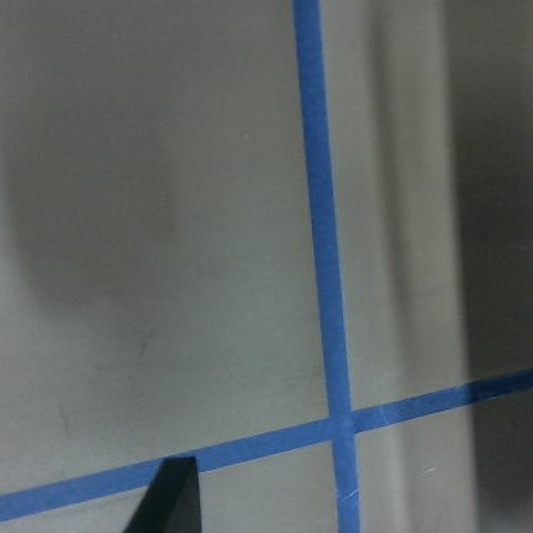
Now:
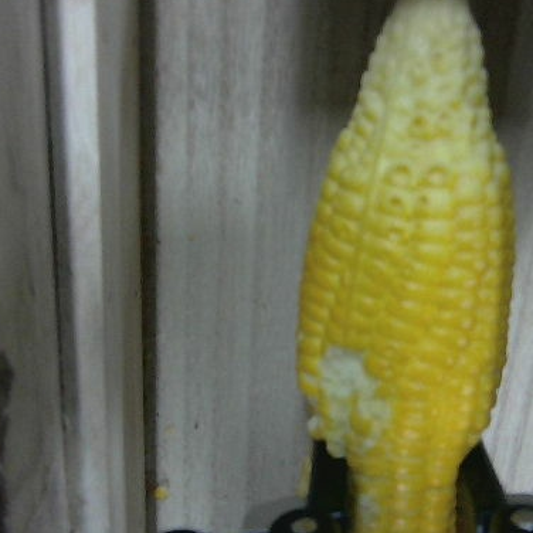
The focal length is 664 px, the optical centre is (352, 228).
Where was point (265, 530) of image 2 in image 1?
on the gripper
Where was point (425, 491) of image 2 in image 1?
out of view
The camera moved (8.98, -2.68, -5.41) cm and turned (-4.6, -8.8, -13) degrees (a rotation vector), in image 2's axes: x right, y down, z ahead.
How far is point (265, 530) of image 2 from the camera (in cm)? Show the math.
In image 1: it moves with the camera, so can't triangulate
Estimated depth: about 10.8 cm
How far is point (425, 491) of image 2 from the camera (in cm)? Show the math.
In image 1: out of view, so can't triangulate
Estimated depth: about 12.6 cm
